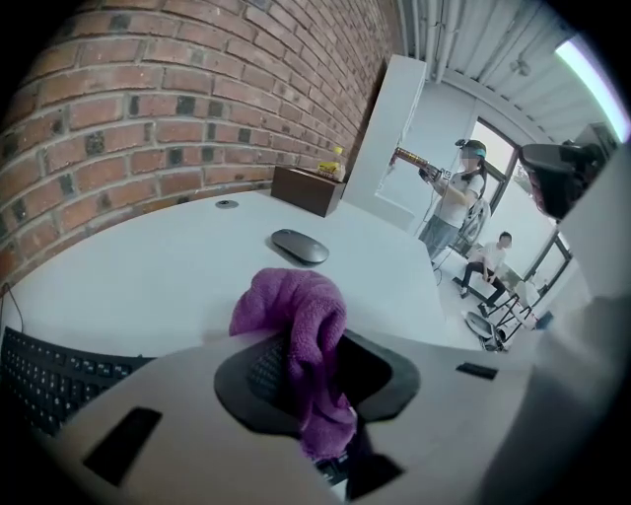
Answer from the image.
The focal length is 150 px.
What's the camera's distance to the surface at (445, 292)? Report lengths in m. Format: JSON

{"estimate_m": 1.656}

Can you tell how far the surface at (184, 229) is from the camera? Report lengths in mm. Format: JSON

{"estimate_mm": 219}

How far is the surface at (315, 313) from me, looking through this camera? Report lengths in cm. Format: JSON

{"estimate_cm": 6.9}

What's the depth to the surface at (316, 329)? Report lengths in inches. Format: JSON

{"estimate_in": 2.6}

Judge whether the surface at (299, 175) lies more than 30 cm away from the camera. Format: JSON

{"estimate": true}

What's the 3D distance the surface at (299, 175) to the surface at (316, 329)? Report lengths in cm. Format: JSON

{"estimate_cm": 41.6}

